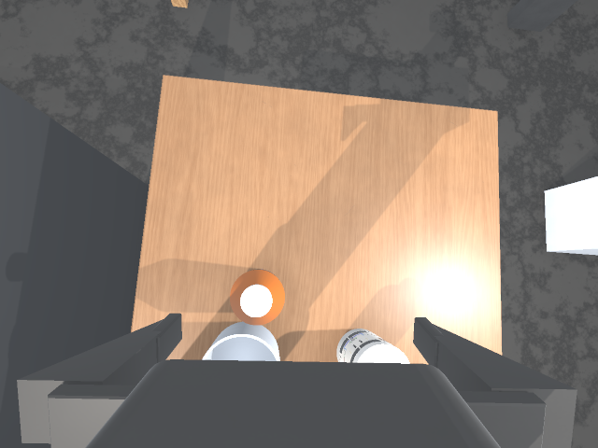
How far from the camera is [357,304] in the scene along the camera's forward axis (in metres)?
0.465

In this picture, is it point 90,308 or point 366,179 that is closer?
point 366,179

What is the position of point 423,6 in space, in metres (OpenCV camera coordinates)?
(0.544, -0.952, 1.471)

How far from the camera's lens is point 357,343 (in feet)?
1.313

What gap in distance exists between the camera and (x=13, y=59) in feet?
4.179

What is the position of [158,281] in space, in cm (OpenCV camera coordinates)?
(-18.5, 7.6, 44.4)

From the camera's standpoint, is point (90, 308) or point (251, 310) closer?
point (251, 310)

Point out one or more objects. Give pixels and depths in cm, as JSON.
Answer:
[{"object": "bottle", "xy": [257, 297], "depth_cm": 31.7}]

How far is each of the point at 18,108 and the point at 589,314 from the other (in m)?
1.921

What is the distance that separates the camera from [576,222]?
1247mm

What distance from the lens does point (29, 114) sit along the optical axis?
627 millimetres

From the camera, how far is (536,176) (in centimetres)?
141.7

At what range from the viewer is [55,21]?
1.308 metres

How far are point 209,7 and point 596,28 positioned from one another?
5.687 feet

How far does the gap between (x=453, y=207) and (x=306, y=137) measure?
24.0cm

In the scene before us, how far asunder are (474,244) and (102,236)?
91.5 cm

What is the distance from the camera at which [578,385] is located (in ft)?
4.324

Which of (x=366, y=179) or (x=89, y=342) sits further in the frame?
(x=89, y=342)
